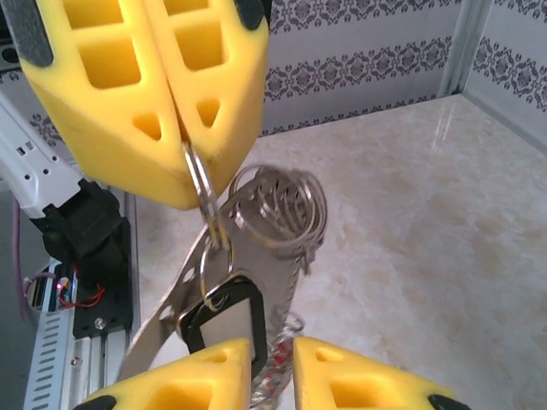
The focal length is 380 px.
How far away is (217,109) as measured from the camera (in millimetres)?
80

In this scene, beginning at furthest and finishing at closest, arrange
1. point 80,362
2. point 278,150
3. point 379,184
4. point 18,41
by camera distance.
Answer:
point 278,150 → point 379,184 → point 80,362 → point 18,41

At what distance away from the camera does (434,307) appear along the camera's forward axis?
0.46m

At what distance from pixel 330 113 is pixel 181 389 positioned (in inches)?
32.60

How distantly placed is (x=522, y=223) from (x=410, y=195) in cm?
16.2

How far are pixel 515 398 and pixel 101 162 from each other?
1.509 ft

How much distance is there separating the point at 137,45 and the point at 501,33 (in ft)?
2.86

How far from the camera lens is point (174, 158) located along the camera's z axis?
74mm

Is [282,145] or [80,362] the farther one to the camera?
[282,145]

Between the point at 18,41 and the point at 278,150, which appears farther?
the point at 278,150

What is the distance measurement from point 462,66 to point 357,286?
627 millimetres

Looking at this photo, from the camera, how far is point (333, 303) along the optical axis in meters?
0.47

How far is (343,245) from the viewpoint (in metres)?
0.54

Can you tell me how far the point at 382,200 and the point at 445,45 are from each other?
45.1 cm

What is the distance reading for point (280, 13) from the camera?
2.221 ft

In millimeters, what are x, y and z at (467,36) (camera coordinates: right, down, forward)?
(410, -357, 799)

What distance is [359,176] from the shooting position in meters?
0.65

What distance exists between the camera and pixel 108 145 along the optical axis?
0.251 ft

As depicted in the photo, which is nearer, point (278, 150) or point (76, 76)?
point (76, 76)

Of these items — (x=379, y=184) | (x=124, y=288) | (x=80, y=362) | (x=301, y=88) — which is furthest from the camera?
(x=301, y=88)

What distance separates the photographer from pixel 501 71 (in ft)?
2.49

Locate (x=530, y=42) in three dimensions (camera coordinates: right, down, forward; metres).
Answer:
(0.467, -0.296, 0.687)

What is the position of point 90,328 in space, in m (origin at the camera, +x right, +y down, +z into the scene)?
(-0.227, 0.153, 0.456)
